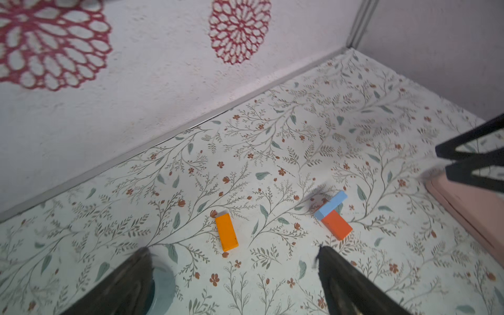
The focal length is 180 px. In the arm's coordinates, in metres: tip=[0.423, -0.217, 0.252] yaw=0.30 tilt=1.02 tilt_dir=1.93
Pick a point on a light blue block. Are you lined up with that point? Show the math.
Light blue block: pixel (329, 206)
Going straight down, the gripper lands at: (249, 267)
Error right in the image ≈ 0.147 m
Error up in the image ≈ 0.085 m
Image right, in the arm's axes = (cos(yaw), sin(yaw)) = (cos(0.30), sin(0.30)) = (0.955, 0.296)
Image up, in the arm's axes = (-sin(yaw), cos(yaw)) = (-0.296, 0.955)
Move = error right × image right + error up × image up = 0.147 × (0.955, 0.296) + 0.085 × (-0.296, 0.955) = (0.115, 0.125) m
Target = tip + move = (0.423, -0.217) + (0.115, 0.125) = (0.538, -0.092) m
Length of the move = √(0.115² + 0.125²) = 0.170 m
Lined up (within 0.02 m)? 0.170 ≥ 0.02, so no
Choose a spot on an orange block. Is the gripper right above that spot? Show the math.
Orange block: pixel (224, 225)
Going straight down, the gripper lands at: (249, 267)
Error right in the image ≈ -0.044 m
Error up in the image ≈ 0.064 m
Image right, in the arm's axes = (cos(yaw), sin(yaw)) = (cos(0.30), sin(0.30)) = (0.955, 0.296)
Image up, in the arm's axes = (-sin(yaw), cos(yaw)) = (-0.296, 0.955)
Move = error right × image right + error up × image up = -0.044 × (0.955, 0.296) + 0.064 × (-0.296, 0.955) = (-0.061, 0.048) m
Target = tip + move = (0.423, -0.217) + (-0.061, 0.048) = (0.362, -0.169) m
Length of the move = √((-0.061)² + 0.048²) = 0.078 m
Lined up (within 0.02 m)? 0.078 ≥ 0.02, so no
